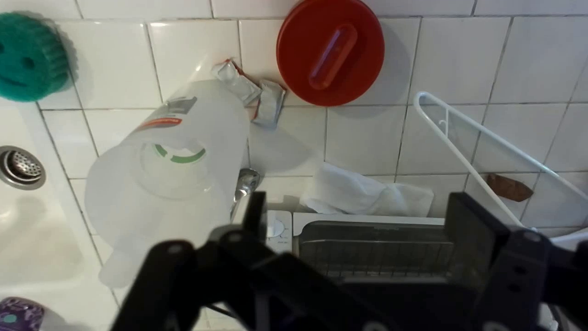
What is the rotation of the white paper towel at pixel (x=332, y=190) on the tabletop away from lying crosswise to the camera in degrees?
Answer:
15
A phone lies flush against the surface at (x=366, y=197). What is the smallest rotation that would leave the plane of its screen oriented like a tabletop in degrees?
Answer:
12
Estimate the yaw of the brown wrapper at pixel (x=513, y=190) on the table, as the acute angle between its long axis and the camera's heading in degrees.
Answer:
74
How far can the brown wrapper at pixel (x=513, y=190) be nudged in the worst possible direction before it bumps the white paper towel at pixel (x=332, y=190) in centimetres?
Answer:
8.2
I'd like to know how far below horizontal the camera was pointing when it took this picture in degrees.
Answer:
60
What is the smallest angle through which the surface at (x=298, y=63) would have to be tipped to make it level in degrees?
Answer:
8
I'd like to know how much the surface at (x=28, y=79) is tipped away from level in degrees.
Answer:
2
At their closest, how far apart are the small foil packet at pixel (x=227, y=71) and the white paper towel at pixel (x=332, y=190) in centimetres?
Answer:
14.0
